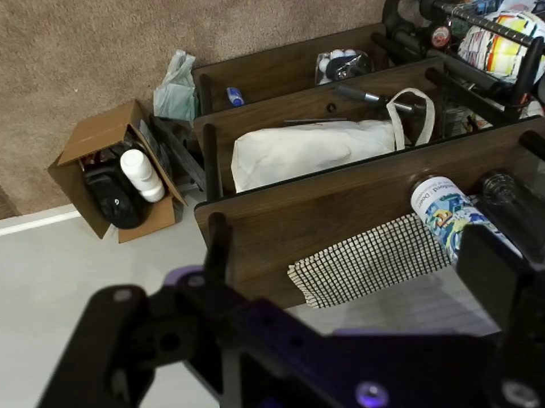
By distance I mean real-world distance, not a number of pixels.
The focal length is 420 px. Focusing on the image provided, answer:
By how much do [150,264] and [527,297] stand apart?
1.159 m

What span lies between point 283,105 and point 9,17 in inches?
24.14

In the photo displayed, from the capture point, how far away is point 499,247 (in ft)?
0.445

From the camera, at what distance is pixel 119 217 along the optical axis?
1.203 meters

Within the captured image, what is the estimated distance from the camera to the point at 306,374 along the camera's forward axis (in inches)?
2.98

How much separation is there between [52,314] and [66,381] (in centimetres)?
110.0

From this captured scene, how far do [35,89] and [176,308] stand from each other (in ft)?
3.221

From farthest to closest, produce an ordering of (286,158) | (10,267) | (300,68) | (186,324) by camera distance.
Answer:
(10,267), (300,68), (286,158), (186,324)

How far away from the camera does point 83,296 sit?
1076mm

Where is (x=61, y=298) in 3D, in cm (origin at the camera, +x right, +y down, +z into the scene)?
(-54.2, 24.5, 106.9)

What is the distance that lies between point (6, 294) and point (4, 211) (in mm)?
219

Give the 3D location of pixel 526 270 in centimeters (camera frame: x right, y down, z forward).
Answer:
(7.8, 2.1, 12.9)

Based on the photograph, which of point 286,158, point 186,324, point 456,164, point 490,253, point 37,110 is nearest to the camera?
point 186,324

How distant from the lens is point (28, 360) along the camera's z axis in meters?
0.934

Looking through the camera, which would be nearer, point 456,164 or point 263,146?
point 456,164

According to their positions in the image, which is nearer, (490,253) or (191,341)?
(191,341)

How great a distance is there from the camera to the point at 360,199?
1.603 feet

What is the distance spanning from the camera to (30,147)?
3.282ft

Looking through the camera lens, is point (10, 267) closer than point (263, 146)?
No

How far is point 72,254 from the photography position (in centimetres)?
118.7

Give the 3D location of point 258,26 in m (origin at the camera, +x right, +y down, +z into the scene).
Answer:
(-0.032, -0.387, 0.908)

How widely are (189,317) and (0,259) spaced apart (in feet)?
4.215

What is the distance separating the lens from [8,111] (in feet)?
3.062
